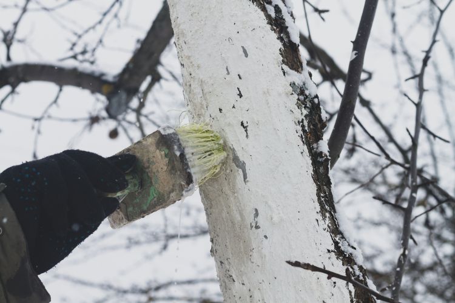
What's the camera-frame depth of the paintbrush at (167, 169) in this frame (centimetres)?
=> 97.2
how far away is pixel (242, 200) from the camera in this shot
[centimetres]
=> 89.9
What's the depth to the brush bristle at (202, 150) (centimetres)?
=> 94.4
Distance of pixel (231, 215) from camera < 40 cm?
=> No.
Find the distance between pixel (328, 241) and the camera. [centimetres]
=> 87.4
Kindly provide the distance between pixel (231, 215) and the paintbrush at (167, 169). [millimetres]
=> 124
